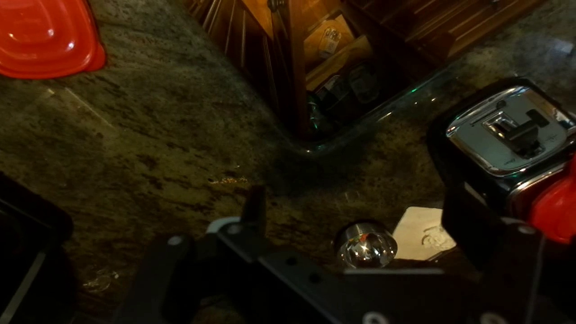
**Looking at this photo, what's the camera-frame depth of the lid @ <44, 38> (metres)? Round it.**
Approximately 0.42 m.

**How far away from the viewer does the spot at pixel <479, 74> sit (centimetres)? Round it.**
52 cm or so.

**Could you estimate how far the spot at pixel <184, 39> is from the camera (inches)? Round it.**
Depth: 17 in.

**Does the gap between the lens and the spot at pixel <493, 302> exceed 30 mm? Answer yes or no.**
Yes.

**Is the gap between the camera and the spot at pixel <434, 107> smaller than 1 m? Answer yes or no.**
Yes.

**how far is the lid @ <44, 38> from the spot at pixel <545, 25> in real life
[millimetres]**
689 mm or so.

